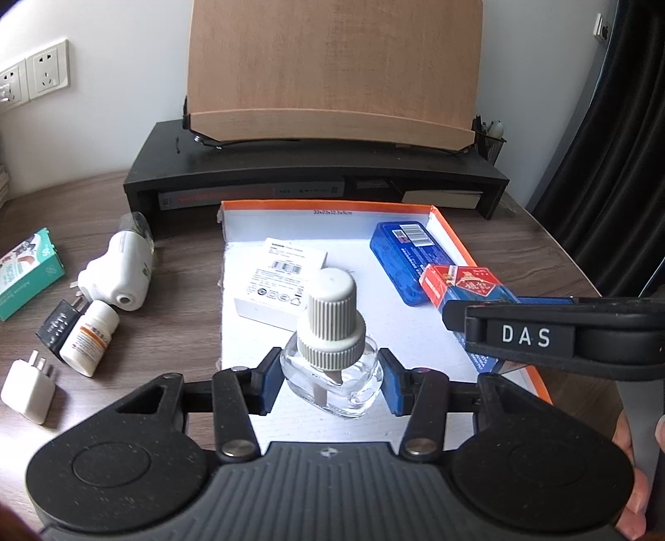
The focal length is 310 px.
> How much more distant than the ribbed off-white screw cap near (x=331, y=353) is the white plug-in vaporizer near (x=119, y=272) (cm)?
roughly 9.7 cm
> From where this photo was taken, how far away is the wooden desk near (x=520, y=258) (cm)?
roughly 38.4 cm
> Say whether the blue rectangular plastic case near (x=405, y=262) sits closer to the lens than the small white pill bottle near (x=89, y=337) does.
no
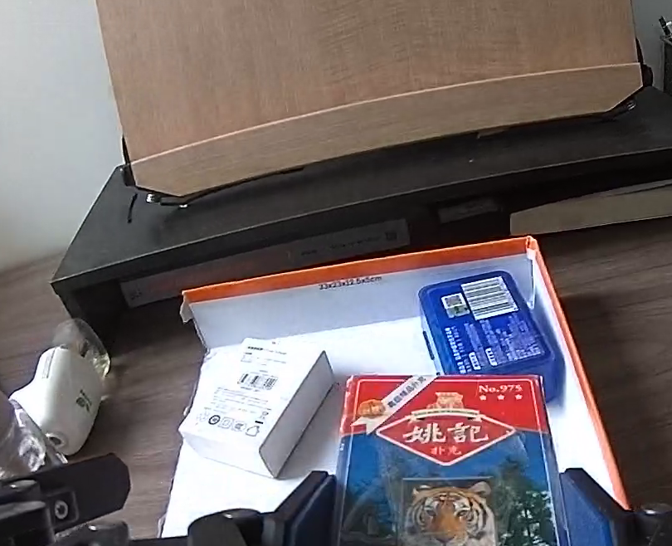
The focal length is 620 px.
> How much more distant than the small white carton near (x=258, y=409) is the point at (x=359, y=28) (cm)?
roughly 8.8 cm
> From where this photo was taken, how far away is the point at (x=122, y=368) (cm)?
roughly 43.7 cm
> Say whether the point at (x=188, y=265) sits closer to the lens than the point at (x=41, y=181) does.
yes
